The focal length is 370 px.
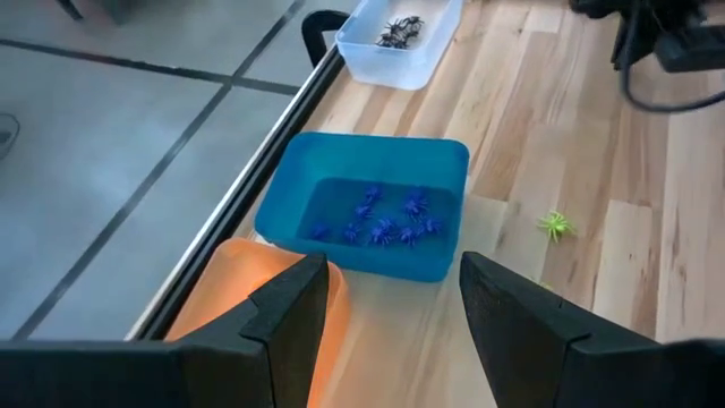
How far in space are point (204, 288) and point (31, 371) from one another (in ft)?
1.065

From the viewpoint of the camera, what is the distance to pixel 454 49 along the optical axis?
1.712ft

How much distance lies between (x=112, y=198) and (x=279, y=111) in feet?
2.996

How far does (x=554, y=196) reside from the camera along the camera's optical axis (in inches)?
14.47

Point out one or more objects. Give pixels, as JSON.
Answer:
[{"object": "orange bin", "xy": [244, 285]}]

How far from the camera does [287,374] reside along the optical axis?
6.5 centimetres

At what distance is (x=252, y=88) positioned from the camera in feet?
6.627

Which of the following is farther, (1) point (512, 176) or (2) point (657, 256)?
(1) point (512, 176)

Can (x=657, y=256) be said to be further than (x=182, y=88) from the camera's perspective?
No

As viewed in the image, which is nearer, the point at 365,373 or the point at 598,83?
the point at 365,373

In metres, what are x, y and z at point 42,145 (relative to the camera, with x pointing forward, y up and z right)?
(2.143, 0.362, -1.903)

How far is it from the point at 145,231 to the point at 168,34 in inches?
67.28

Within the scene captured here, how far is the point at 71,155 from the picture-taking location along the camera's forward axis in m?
2.029

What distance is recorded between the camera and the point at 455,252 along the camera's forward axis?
0.356m

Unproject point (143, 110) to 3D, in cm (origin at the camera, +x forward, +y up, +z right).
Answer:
(212.6, 56.4, -129.4)

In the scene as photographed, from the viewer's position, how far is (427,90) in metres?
0.487

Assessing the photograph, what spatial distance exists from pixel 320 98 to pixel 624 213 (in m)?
0.387

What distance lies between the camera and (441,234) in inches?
14.39
